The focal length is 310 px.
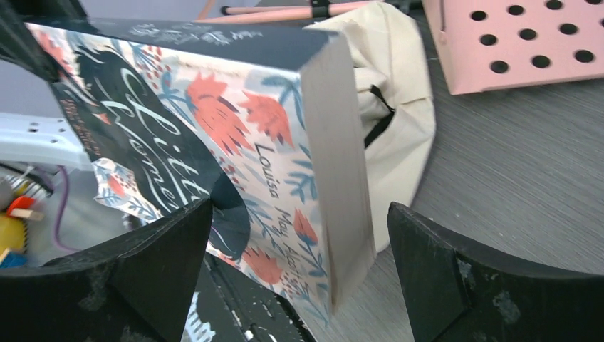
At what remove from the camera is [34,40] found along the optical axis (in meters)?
0.157

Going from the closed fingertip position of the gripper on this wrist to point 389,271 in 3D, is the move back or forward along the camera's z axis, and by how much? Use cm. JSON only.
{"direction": "forward", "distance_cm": 20.0}

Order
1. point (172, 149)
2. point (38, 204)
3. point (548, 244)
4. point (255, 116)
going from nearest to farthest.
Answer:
1. point (255, 116)
2. point (172, 149)
3. point (548, 244)
4. point (38, 204)

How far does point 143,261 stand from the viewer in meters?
0.087

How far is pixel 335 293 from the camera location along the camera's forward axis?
0.123 m

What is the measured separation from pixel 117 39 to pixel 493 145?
15.22 inches

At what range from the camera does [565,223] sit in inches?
11.97

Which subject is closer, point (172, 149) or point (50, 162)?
point (172, 149)

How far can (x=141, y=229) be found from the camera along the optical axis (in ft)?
0.332

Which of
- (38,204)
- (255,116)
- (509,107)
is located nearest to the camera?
(255,116)

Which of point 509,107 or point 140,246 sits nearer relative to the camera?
point 140,246

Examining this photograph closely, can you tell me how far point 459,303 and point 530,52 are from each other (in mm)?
382

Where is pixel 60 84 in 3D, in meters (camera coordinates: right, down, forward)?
(-0.138, -0.050, 0.172)

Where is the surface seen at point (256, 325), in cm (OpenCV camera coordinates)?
(-5.9, 19.0, 38.1)

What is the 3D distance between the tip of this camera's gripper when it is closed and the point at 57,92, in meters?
0.159

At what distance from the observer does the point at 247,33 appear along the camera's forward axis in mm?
87

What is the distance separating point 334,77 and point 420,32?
0.471 metres

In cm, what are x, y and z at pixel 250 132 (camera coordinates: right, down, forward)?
(-1.6, -1.2, 9.1)

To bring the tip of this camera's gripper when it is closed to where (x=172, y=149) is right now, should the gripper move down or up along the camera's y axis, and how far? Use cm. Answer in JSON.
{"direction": "up", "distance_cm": 2.6}

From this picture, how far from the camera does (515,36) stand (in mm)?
359

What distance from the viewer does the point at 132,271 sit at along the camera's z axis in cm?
8.2

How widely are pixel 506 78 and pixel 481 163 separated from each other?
98mm

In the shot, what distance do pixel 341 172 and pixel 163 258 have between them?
0.209 ft

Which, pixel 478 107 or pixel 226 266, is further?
pixel 226 266

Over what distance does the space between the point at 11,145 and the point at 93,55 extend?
0.369 meters

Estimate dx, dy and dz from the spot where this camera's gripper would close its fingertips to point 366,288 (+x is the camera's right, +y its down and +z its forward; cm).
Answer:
(7.5, 11.6, 20.2)

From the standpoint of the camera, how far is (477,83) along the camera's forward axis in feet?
1.109
